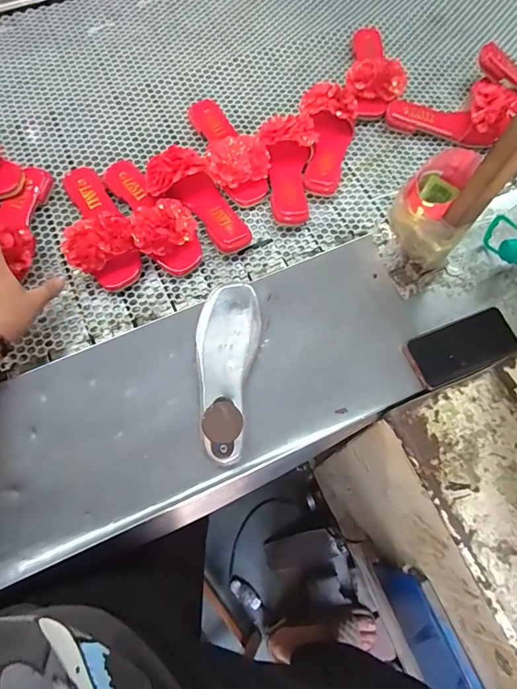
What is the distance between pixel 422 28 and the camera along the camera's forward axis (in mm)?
942

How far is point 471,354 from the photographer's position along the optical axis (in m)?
0.594

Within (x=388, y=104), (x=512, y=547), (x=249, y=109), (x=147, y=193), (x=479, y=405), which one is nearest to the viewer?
(x=512, y=547)

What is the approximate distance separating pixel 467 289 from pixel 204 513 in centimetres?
50.9

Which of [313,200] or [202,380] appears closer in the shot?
[202,380]

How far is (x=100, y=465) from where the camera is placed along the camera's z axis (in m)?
0.548

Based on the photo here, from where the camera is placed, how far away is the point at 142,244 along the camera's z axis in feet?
2.109

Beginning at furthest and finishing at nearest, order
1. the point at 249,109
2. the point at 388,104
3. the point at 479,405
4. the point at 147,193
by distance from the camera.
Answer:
1. the point at 249,109
2. the point at 388,104
3. the point at 147,193
4. the point at 479,405

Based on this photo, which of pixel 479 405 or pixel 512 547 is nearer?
pixel 512 547

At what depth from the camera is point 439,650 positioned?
101.6 centimetres

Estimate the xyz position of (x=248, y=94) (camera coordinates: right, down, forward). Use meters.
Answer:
(-0.025, -0.610, 1.029)

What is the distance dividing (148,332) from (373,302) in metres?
0.327

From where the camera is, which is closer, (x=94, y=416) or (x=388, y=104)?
(x=94, y=416)

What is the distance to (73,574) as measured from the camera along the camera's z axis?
52.0 centimetres

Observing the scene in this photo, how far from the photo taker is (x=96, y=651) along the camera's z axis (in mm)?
382

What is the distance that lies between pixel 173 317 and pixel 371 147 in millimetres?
501

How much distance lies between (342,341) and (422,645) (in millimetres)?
899

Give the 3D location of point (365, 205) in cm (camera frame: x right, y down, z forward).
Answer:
(18.6, -24.3, 73.5)

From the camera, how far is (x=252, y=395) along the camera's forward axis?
57.2cm

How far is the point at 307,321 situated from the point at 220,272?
0.564 feet

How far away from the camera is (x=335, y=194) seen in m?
0.736

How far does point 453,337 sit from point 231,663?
0.524 metres

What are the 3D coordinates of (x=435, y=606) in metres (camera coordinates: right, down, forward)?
(0.266, 0.393, 0.633)
